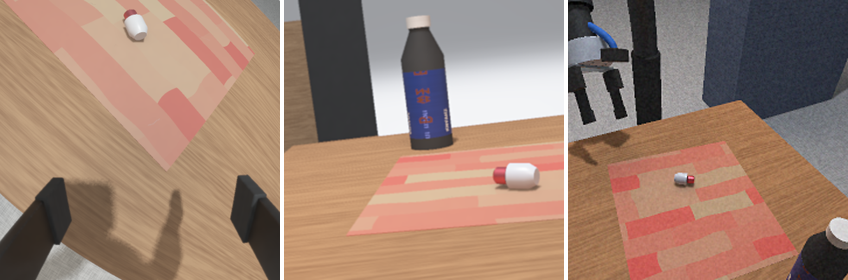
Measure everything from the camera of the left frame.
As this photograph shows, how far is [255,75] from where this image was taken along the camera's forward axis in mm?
302

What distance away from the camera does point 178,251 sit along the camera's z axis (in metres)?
0.172

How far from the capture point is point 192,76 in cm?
23.8

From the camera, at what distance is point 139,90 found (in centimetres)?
20.3

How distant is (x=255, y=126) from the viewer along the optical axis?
26.3cm

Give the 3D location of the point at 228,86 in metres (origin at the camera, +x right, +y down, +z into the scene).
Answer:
(0.113, -0.068, 0.261)

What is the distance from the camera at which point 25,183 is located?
14.2cm

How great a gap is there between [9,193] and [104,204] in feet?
0.235

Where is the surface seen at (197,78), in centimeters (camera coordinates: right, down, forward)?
(6.6, -7.1, 24.1)

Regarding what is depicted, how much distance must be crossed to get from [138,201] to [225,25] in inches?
12.38

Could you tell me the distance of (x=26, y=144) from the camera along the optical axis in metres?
0.150

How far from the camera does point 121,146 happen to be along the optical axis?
0.180 m

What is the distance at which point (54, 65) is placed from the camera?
6.96 inches

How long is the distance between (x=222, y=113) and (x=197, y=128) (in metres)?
0.048

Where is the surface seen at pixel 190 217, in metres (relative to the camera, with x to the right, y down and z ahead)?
(0.046, 0.069, 0.186)
